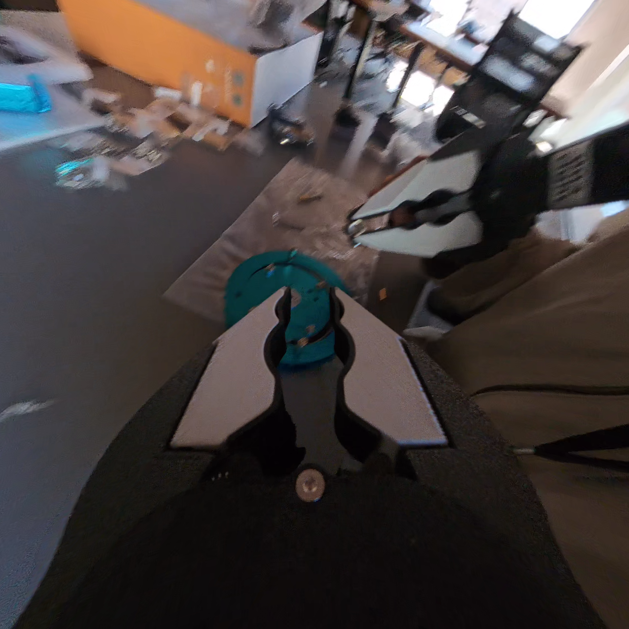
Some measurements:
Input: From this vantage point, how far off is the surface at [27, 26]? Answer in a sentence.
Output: Looking through the camera, the surface at [27, 26] is about 39.6 cm away.
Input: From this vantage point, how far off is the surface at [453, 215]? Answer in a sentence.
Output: Looking through the camera, the surface at [453, 215] is about 19.7 cm away.
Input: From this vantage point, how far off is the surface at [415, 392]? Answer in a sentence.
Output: Looking through the camera, the surface at [415, 392] is about 7.6 cm away.
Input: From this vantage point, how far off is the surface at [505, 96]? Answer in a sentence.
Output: Looking through the camera, the surface at [505, 96] is about 162.7 cm away.
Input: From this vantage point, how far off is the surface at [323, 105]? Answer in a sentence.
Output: Looking through the camera, the surface at [323, 105] is about 56.5 cm away.
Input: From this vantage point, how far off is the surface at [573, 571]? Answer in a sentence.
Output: Looking through the camera, the surface at [573, 571] is about 14.6 cm away.
